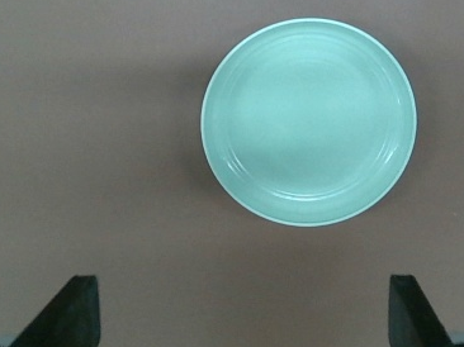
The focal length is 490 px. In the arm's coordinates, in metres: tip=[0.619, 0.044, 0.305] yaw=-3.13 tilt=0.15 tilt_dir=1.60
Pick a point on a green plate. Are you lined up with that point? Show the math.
Green plate: pixel (311, 108)
Spot straight below the gripper: (264, 88)
Gap right in the image ~ 0.044 m
Gap up in the image ~ -0.021 m
Image right, in the arm's axes = (cos(yaw), sin(yaw)) = (cos(-3.13), sin(-3.13)) = (-1.000, -0.012)
Image up, in the arm's axes = (-sin(yaw), cos(yaw)) = (0.012, -1.000)
Move = gap right * image right + gap up * image up = 0.044 * (-1.000, -0.012) + (-0.021) * (0.012, -1.000) = (-0.044, 0.020) m
Goal = tip + move = (0.619, 0.044) + (-0.044, 0.020) = (0.575, 0.064) m
Distance to move = sqrt((-0.044)**2 + 0.020**2) = 0.048 m
Lined up (within 0.02 m)? 0.048 >= 0.02, so no
